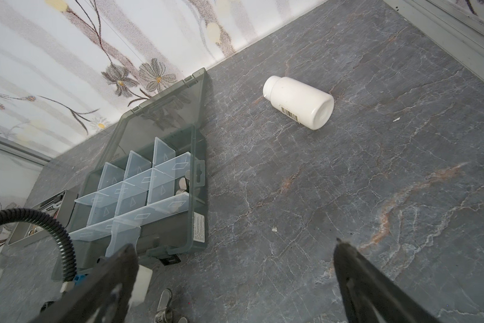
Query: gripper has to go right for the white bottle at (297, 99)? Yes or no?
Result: yes
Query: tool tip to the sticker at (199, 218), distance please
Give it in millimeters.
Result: The sticker at (199, 218) lies roughly 206 mm from the fingertips.
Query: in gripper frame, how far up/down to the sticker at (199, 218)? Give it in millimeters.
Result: The up/down offset of the sticker at (199, 218) from the tool axis, in the gripper's own frame, is 132 mm down.
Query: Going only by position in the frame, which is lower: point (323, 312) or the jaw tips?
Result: Point (323, 312) is lower in the frame.
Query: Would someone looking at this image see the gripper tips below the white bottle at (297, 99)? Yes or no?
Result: Yes.
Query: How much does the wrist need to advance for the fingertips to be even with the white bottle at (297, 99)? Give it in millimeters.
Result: The forward offset of the white bottle at (297, 99) from the gripper's fingertips along the tool axis is 213 mm.
